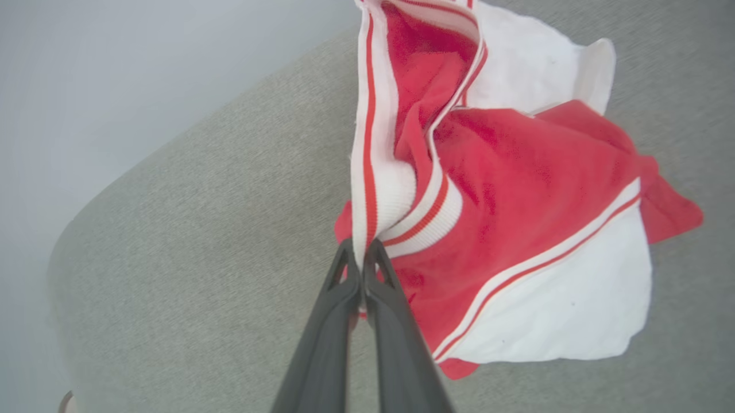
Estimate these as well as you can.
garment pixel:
(x=516, y=189)
